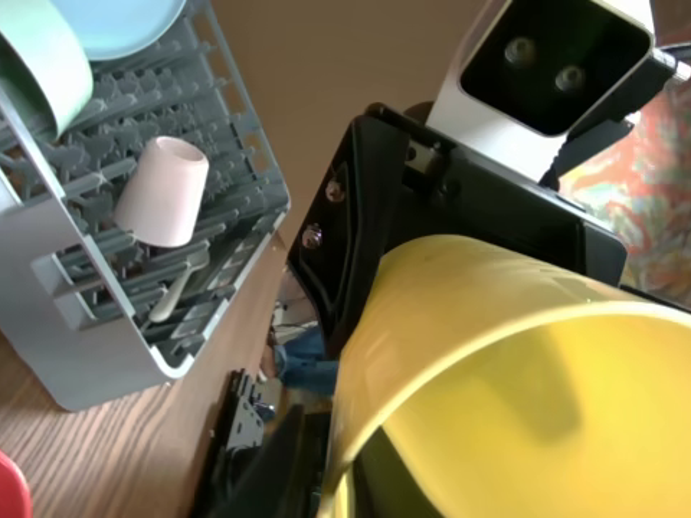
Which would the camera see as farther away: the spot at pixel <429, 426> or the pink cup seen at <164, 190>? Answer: the pink cup seen at <164, 190>
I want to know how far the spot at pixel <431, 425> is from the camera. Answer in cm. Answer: approx. 12.7 cm
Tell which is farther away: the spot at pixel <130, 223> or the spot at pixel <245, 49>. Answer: the spot at pixel <245, 49>
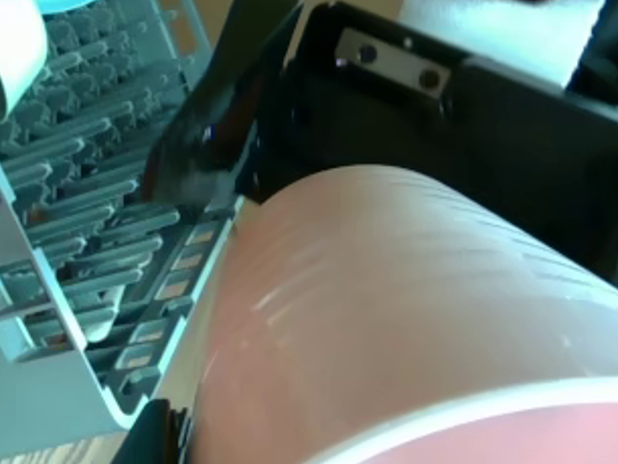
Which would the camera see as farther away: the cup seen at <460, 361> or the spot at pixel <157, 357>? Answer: the spot at pixel <157, 357>
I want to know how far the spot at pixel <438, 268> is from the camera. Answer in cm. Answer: approx. 7.7 cm
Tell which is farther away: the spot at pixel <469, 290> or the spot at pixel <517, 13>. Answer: the spot at pixel <517, 13>
